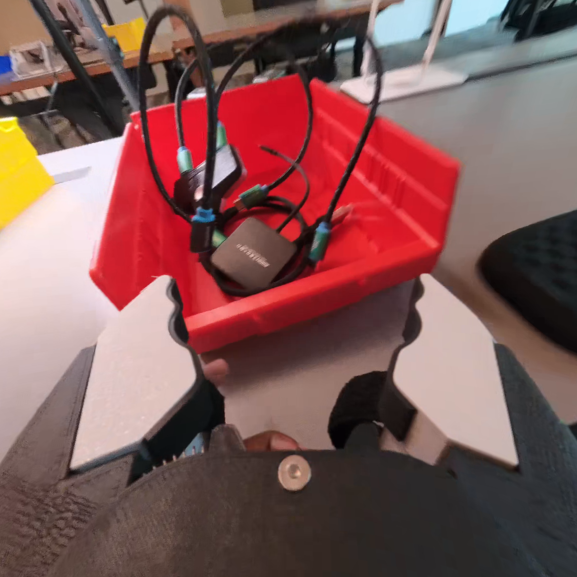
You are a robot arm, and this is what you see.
more distant of pixel (213, 47) / pixel (173, 427):
pixel (213, 47)
more distant of pixel (347, 142) / pixel (405, 403):
pixel (347, 142)
more distant of pixel (169, 264) / pixel (175, 191):
pixel (175, 191)
viewer distance to pixel (49, 301):
29.0 centimetres
pixel (49, 301) to pixel (347, 142) straight line:
34.9 centimetres
Distance (pixel (173, 427), pixel (175, 191)):
28.9 centimetres
